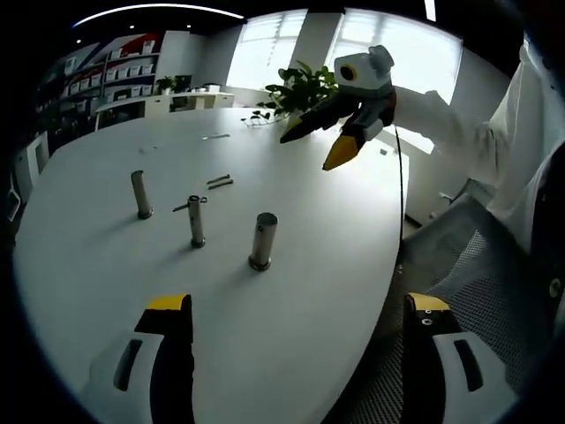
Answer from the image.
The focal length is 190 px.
### the depth at the point at 220,268 (cm)?
about 18 cm

### Give me the depth of the point at 375,205. I need it in cm.
about 40 cm

### camera-to-point at 331,133 minus camera-to-point at 232,309 (cm)?
about 89 cm

